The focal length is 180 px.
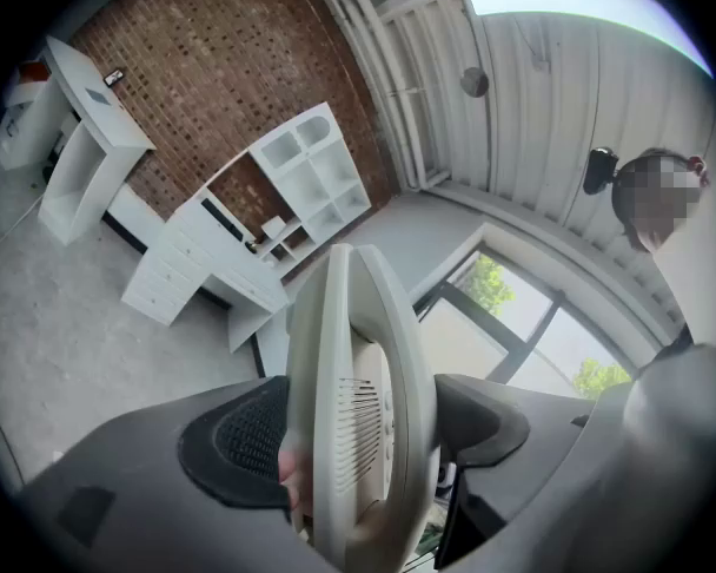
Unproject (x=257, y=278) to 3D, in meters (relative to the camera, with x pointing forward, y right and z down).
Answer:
(1.169, -0.715, -0.057)

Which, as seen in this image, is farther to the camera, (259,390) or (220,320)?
(220,320)

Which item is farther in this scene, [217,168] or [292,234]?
[292,234]

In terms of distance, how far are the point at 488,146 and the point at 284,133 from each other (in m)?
1.636

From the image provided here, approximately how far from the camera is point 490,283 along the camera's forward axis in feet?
4.727

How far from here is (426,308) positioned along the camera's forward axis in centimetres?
153.7

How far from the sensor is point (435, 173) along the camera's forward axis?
5.800ft

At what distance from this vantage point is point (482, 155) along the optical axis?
1221 millimetres

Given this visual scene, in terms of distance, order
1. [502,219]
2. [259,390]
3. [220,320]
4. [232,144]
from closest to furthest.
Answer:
1. [259,390]
2. [232,144]
3. [502,219]
4. [220,320]

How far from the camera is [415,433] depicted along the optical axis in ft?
0.177

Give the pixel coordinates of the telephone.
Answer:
(358, 425)

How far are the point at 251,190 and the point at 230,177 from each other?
0.209m

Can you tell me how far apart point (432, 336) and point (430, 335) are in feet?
0.075

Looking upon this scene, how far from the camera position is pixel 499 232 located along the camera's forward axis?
1.363m

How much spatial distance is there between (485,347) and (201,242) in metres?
2.110

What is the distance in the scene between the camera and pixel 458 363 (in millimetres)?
1273

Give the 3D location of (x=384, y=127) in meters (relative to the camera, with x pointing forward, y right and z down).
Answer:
(1.499, 0.275, -1.649)

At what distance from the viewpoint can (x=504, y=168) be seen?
1.134 meters
